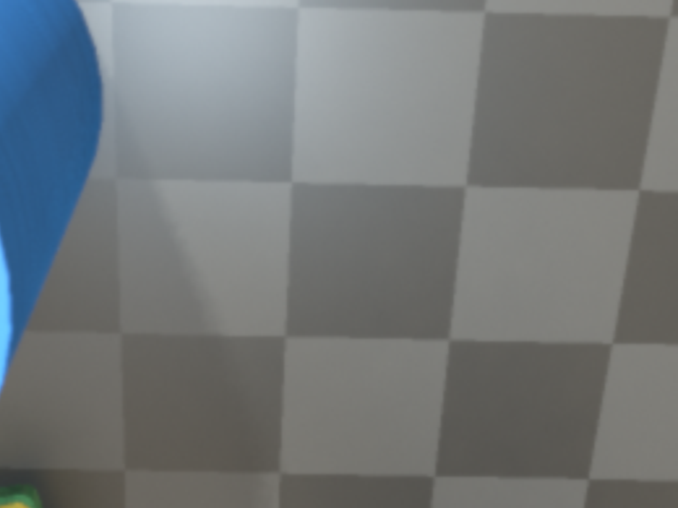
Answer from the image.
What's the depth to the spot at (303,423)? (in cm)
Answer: 24 cm.
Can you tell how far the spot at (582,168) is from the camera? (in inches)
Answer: 9 in.
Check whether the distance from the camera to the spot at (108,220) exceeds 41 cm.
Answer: No.
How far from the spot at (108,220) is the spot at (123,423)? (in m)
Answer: 0.05 m.
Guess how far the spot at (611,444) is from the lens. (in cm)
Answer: 25 cm.
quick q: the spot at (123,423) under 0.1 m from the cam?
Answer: No.
